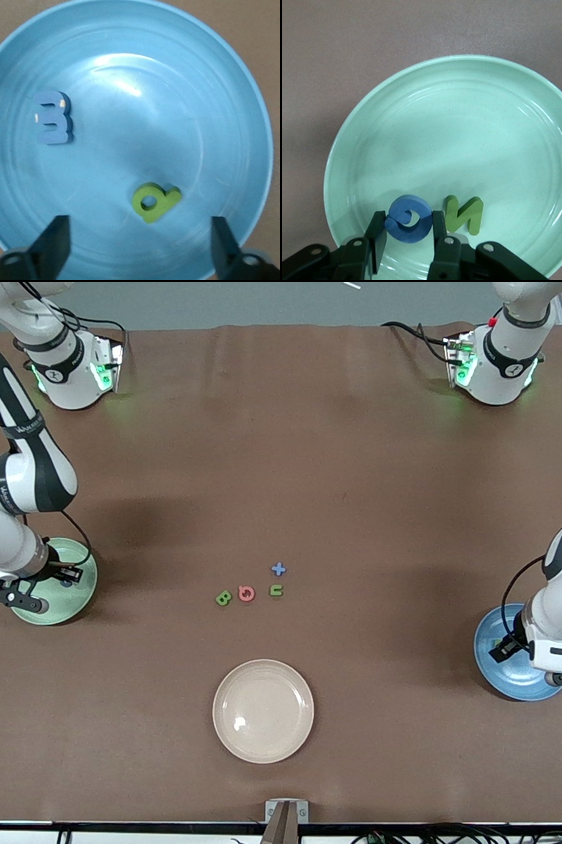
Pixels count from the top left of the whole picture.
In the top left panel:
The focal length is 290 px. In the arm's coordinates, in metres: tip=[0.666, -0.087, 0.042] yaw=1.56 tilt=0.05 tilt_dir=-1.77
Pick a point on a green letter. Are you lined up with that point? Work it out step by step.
Green letter: at (155, 203)
Going straight down, the gripper lands at: (145, 214)
Gap right in the picture: about 0.008 m
Gap up in the picture: about 0.007 m
Picture right, in the arm's axes = (cos(yaw), sin(yaw)) = (cos(1.56), sin(1.56)) = (0.011, 1.000)
Picture up, in the arm's axes = (-sin(yaw), cos(yaw)) = (-1.000, 0.011)
Move = gap right * picture right + gap up * picture up = 0.008 * (0.011, 1.000) + 0.007 * (-1.000, 0.011) = (-0.007, 0.008) m
Goal = tip + move = (0.666, -0.087) + (-0.007, 0.008) = (0.659, -0.079) m
Distance to move = sqrt((-0.007)^2 + 0.008^2) = 0.011 m
Lined up (within 0.02 m)? 0.011 < 0.02, so yes
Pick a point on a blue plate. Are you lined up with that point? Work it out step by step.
Blue plate: at (119, 44)
Going straight down, the gripper lands at: (145, 214)
Gap right in the picture: about -0.014 m
Gap up in the picture: about 0.117 m
Picture right, in the arm's axes = (cos(yaw), sin(yaw)) = (cos(1.56), sin(1.56)) = (0.011, 1.000)
Picture up, in the arm's axes = (-sin(yaw), cos(yaw)) = (-1.000, 0.011)
Move = gap right * picture right + gap up * picture up = -0.014 * (0.011, 1.000) + 0.117 * (-1.000, 0.011) = (-0.117, -0.013) m
Goal = tip + move = (0.666, -0.087) + (-0.117, -0.013) = (0.549, -0.100) m
Distance to move = sqrt((-0.117)^2 + (-0.013)^2) = 0.118 m
Lined up (within 0.02 m)? 0.118 >= 0.02, so no
